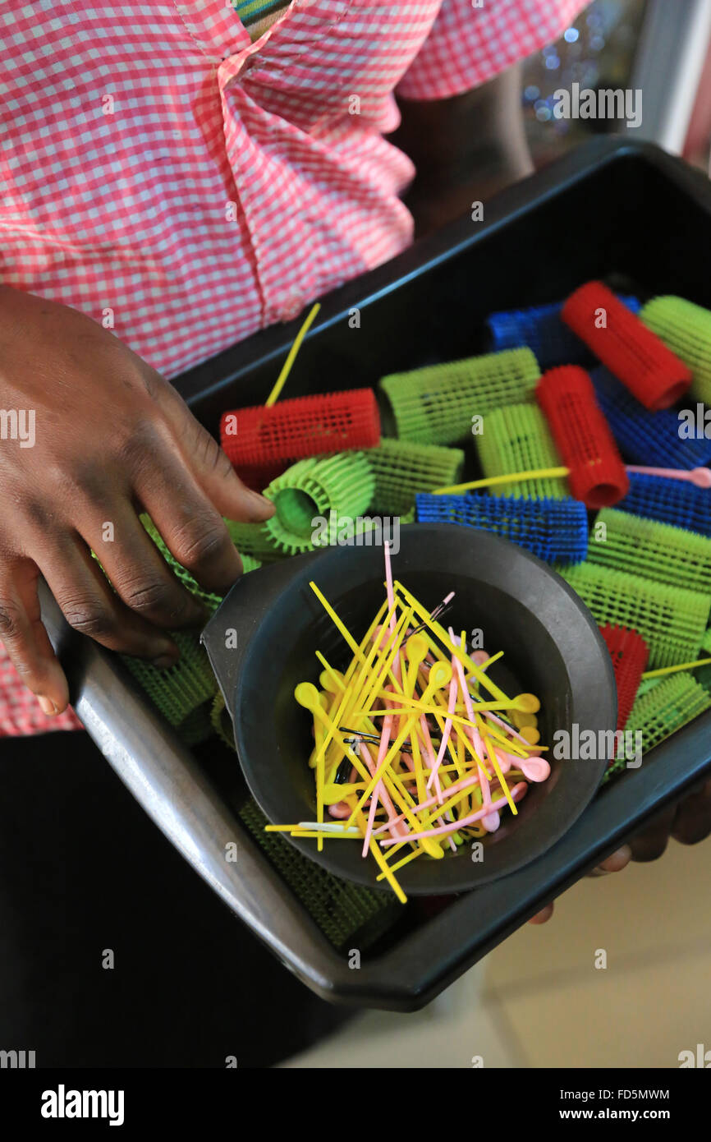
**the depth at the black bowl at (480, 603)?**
479 mm

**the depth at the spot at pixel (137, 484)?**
459 mm

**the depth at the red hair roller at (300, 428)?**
542 mm

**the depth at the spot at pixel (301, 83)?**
546 mm

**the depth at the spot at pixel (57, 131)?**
514 mm

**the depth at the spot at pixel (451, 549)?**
473 mm

